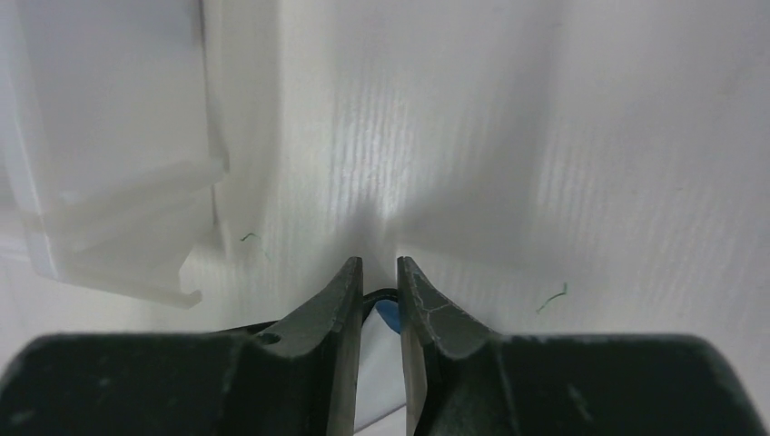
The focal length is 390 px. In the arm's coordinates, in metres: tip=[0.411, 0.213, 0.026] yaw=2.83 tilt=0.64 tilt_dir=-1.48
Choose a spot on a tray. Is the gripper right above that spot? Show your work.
Tray: pixel (110, 163)
Where the gripper would land: (390, 247)
Offset right in the image ~ -0.075 m
Offset up in the image ~ 0.041 m
Image right, in the arm's axes = (cos(yaw), sin(yaw)) = (cos(2.83), sin(2.83)) = (-0.952, 0.307)
Image up, in the arm's axes = (-sin(yaw), cos(yaw)) = (-0.307, -0.952)
Move = offset right * image right + offset up * image up = -0.075 * (-0.952, 0.307) + 0.041 * (-0.307, -0.952) = (0.059, -0.062) m
New position = tip + move = (0.411, 0.213) + (0.059, -0.062) = (0.470, 0.151) m
Distance to move = sqrt(0.059**2 + (-0.062)**2) = 0.086 m
Lined up (within 0.02 m)? 0.086 >= 0.02, so no
